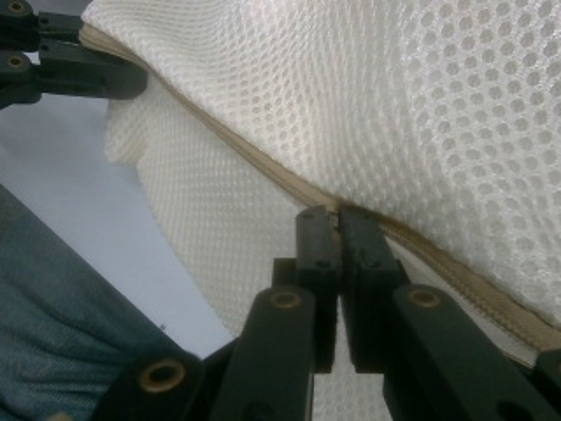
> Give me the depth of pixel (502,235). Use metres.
The distance between the camera and pixel (502,235) comes out to 0.076m.
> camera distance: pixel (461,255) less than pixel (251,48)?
yes
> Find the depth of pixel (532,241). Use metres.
Measured from the camera, pixel (532,241) is 0.075m away.
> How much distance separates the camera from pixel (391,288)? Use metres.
By my estimate, pixel (391,288) is 0.073m from the camera.
